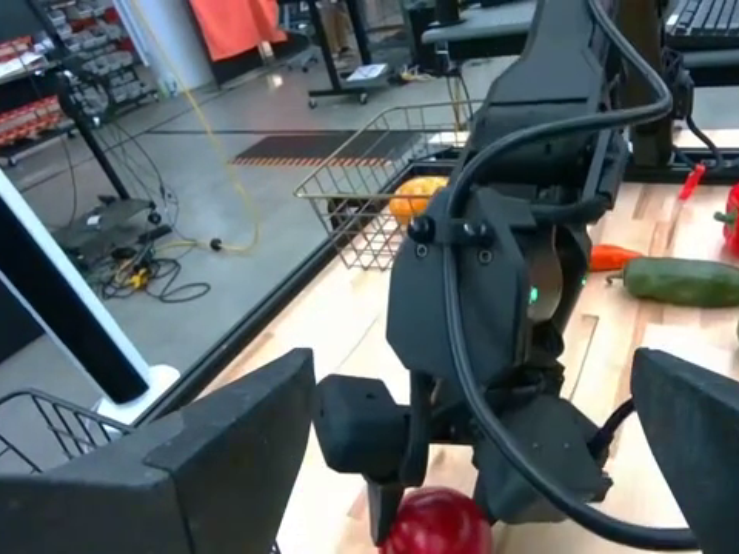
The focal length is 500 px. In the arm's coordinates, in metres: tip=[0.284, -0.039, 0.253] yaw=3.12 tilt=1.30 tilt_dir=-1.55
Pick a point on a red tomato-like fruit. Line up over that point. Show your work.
Red tomato-like fruit: at (442, 525)
Spot straight below the gripper: below the picture
Gap right in the picture ≈ -0.035 m
Gap up in the picture ≈ 0.076 m
Picture right, in the arm's axes = (cos(yaw), sin(yaw)) = (cos(3.12), sin(3.12)) = (-1.000, 0.022)
Picture up, in the arm's axes = (-sin(yaw), cos(yaw)) = (-0.022, -1.000)
Move = gap right * picture right + gap up * picture up = -0.035 * (-1.000, 0.022) + 0.076 * (-0.022, -1.000) = (0.033, -0.077) m
Goal = tip + move = (0.284, -0.039) + (0.033, -0.077) = (0.317, -0.116) m
Distance to move = sqrt(0.033^2 + (-0.077)^2) = 0.084 m
Lined up to begin with (within 0.02 m)? 0.084 >= 0.02, so no
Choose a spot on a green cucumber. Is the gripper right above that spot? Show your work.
Green cucumber: at (698, 283)
Spot straight below the gripper: below the picture
Gap right in the picture ≈ 0.208 m
Gap up in the picture ≈ 0.303 m
Picture right, in the arm's axes = (cos(yaw), sin(yaw)) = (cos(3.12), sin(3.12)) = (-1.000, 0.022)
Picture up, in the arm's axes = (-sin(yaw), cos(yaw)) = (-0.022, -1.000)
Move = gap right * picture right + gap up * picture up = 0.208 * (-1.000, 0.022) + 0.303 * (-0.022, -1.000) = (-0.215, -0.298) m
Goal = tip + move = (0.284, -0.039) + (-0.215, -0.298) = (0.069, -0.337) m
Distance to move = sqrt((-0.215)^2 + (-0.298)^2) = 0.367 m
Lined up (within 0.02 m)? 0.367 >= 0.02, so no
